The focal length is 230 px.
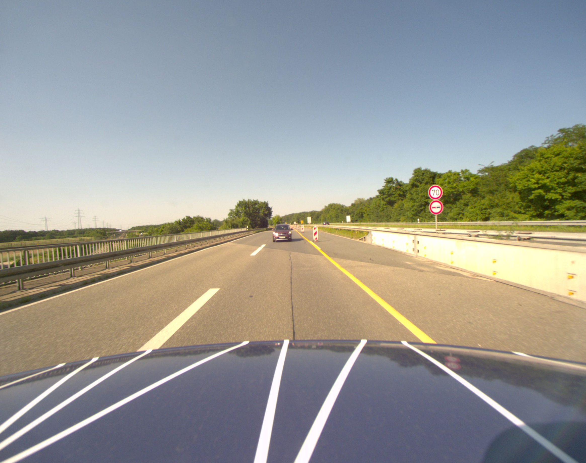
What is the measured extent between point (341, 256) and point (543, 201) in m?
24.1

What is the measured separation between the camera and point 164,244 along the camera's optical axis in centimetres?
1384

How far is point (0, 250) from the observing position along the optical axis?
57.5 metres

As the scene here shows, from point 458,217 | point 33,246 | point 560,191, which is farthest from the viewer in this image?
point 33,246

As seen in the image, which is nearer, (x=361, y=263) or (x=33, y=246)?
(x=361, y=263)

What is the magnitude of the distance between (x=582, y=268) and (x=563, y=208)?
24935 mm

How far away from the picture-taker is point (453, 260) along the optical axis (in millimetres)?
6877

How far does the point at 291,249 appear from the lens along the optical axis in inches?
569

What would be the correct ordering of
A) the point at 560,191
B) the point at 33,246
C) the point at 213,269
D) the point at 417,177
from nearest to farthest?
the point at 213,269 < the point at 560,191 < the point at 417,177 < the point at 33,246

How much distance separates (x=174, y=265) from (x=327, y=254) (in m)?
6.93

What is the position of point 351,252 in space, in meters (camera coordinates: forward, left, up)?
(11.75, -2.93, -1.06)

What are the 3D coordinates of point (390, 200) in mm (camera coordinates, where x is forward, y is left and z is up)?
(54512, -22955, 7335)

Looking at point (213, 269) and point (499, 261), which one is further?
point (213, 269)

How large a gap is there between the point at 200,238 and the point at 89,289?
13.4 meters

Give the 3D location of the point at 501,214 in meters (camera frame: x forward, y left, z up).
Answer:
(27.61, -24.50, 2.06)

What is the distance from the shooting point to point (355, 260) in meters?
9.61

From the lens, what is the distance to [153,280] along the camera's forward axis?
287 inches

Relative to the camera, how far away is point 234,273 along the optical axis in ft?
25.5

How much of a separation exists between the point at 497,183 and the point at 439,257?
168 feet

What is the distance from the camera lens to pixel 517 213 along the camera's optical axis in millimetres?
24582

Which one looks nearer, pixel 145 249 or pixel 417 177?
pixel 145 249

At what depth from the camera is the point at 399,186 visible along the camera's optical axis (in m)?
51.6

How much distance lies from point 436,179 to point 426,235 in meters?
35.4
